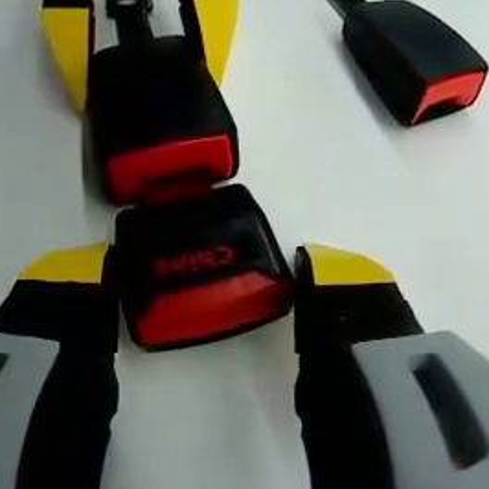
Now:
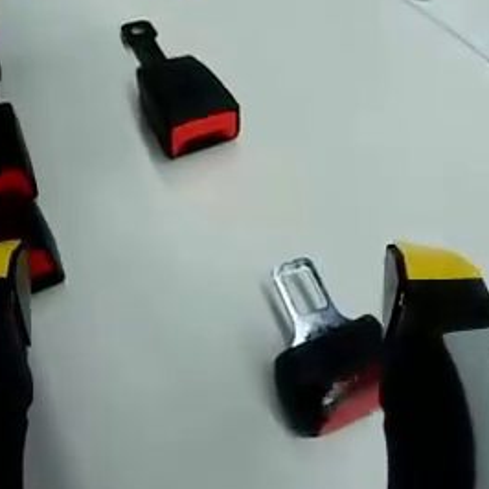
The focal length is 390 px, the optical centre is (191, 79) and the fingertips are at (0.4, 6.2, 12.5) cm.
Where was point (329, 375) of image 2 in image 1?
out of view
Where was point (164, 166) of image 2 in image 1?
[398, 135]
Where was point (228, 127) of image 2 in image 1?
[469, 92]
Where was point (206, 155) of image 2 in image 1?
[442, 125]
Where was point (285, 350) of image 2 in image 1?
out of view
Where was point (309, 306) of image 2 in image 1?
out of view
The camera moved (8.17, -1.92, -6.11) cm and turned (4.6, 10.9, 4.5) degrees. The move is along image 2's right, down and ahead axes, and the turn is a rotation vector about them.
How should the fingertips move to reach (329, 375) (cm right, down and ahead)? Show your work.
Match in image 1: out of view, so can't triangulate
Estimated depth: about 11.2 cm
Right of the camera: about 5.4 cm
Down from the camera: about 11.6 cm
Offset = (right, down, depth) - fingertips = (5.4, 11.6, 11.2) - (0.4, 6.2, 12.5) = (5.0, 5.4, -1.3) cm
Would closing now pinch that exact spot? no
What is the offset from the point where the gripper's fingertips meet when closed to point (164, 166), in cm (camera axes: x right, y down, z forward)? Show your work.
Match in image 1: (398, 135)
Lens distortion: too large to triangulate
Estimated depth: about 23.3 cm
Right of the camera = (x - centre x) * depth / focal length = (164 - 191) * 23.3 / 390 = -1.6 cm
Down from the camera = (y - centre y) * depth / focal length = (166 - 79) * 23.3 / 390 = 5.2 cm
Offset = (right, down, depth) - fingertips = (-1.6, 5.2, 23.3) - (0.4, 6.2, 12.5) = (-2.0, -1.0, 10.8) cm
Would closing now pinch that exact spot? no
